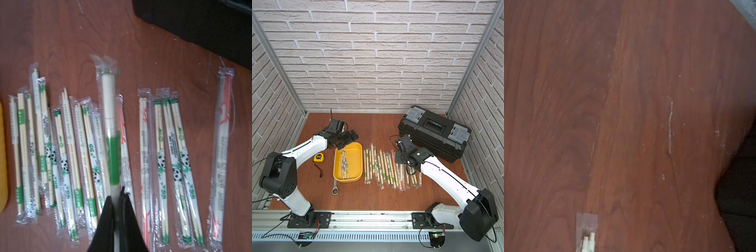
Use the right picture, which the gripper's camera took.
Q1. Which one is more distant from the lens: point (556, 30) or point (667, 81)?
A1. point (667, 81)

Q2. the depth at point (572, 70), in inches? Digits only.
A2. 9.3

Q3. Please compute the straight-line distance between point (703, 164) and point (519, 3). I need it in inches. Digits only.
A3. 10.6

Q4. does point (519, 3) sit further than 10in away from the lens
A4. Nope

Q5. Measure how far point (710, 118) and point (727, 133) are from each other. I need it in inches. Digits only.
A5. 1.6

